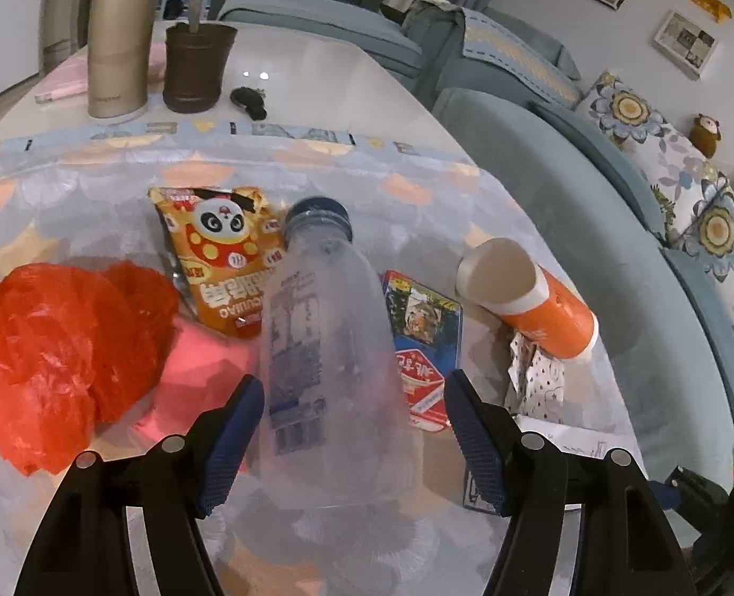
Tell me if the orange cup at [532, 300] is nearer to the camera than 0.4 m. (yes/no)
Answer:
Yes.
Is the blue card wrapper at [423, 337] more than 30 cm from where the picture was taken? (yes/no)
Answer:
No.
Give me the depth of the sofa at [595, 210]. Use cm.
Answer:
Looks like 56.3 cm.
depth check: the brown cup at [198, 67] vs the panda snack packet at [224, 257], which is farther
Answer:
The brown cup is further.
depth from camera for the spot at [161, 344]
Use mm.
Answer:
Somewhere near 117 mm.
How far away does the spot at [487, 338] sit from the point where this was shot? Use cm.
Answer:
It's roughly 23.3 cm from the lens.
